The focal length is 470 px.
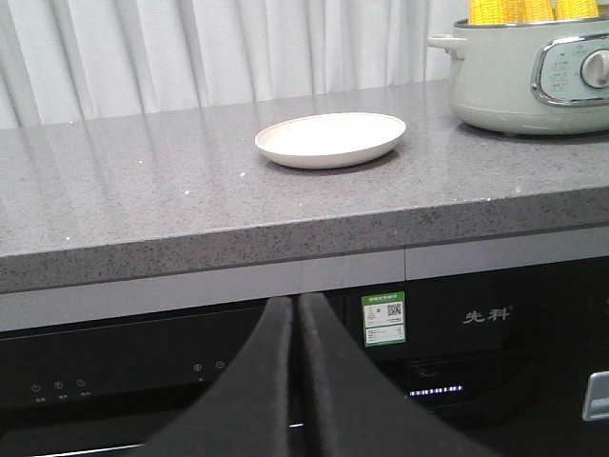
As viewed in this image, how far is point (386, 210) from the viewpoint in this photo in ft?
1.46

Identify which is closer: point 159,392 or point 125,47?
point 159,392

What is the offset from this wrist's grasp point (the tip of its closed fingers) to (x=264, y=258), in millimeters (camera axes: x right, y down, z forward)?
(-29, 17, 341)

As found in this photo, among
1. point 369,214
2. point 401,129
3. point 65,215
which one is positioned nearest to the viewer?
point 369,214

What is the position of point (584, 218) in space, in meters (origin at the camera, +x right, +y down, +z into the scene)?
(0.276, 0.008, 0.457)

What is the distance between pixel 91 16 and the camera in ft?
3.13

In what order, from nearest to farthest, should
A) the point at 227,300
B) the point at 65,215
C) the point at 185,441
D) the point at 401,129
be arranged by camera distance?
the point at 185,441 → the point at 227,300 → the point at 65,215 → the point at 401,129

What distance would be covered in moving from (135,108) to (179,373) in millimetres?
688

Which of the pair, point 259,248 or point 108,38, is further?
point 108,38

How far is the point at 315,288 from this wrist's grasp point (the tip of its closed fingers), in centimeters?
37.5

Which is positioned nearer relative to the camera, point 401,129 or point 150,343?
point 150,343

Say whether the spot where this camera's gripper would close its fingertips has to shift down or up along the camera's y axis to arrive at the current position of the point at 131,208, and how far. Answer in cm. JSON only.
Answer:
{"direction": "up", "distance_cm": 3.2}

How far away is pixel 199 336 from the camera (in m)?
0.50

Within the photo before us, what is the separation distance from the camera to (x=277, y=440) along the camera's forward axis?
6.2 cm

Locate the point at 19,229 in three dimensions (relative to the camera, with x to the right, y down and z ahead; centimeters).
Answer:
(-28.6, 2.1, 50.2)

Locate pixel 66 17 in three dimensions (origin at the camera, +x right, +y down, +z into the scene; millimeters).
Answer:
(-457, -387, 966)

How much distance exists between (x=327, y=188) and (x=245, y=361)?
429 millimetres

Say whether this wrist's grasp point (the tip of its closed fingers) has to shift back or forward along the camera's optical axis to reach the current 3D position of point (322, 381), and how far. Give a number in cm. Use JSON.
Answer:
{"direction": "back", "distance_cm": 3.9}

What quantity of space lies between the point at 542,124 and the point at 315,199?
0.28 m

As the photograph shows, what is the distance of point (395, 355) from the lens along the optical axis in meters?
0.53

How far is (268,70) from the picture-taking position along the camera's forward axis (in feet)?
3.35

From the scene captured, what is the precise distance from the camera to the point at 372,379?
3.20 inches

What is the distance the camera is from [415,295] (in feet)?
1.64

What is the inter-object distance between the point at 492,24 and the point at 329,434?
23.15 inches

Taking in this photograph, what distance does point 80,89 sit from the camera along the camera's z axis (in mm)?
1020

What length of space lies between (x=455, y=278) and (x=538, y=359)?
0.15 m

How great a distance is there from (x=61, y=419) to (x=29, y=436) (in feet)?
0.14
